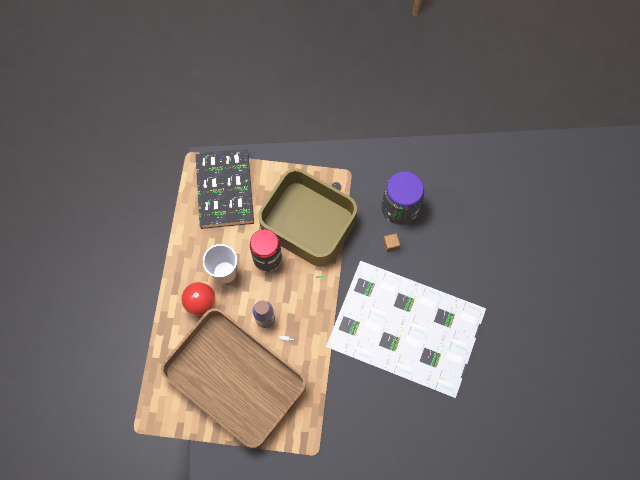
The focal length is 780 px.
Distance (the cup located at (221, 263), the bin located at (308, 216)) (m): 0.22
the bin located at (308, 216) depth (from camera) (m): 1.79
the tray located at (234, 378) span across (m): 0.19
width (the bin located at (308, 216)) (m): 0.20
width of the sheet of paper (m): 0.21
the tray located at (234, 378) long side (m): 0.27
